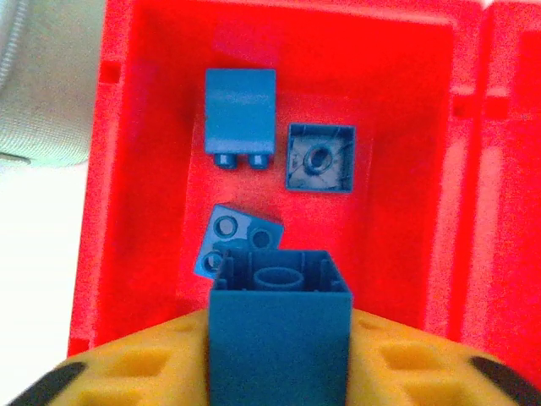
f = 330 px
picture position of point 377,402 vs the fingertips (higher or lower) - lower
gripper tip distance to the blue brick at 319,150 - 9.3 centimeters
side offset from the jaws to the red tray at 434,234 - 4.9 centimeters right
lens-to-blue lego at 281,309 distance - 7.3 centimeters
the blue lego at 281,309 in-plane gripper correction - 0.1 centimeters right / 1.9 centimeters up
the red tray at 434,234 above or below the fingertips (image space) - above
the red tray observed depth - 10.2 centimeters
